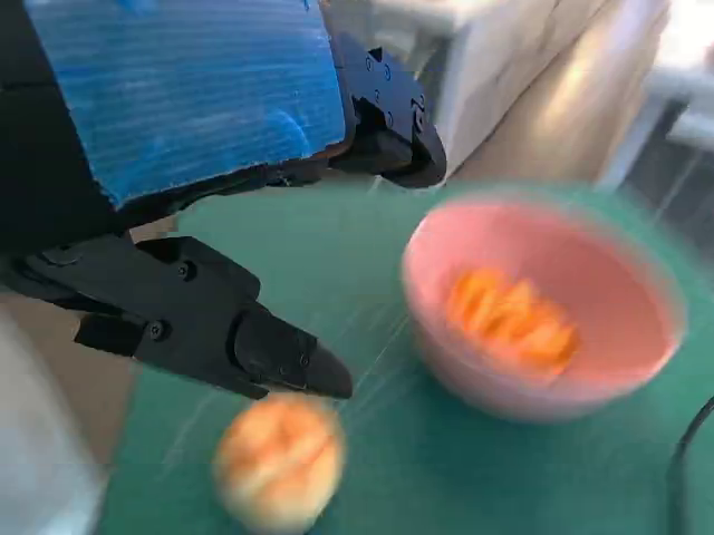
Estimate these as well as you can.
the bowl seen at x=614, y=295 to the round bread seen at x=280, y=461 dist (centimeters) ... 27.6
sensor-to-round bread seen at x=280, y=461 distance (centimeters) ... 24.9
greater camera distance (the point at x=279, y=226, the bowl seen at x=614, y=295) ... point at x=279, y=226
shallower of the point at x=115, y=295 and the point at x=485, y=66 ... point at x=115, y=295
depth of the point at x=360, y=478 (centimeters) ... 29.8
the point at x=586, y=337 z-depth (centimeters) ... 35.2
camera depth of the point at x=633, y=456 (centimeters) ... 33.0
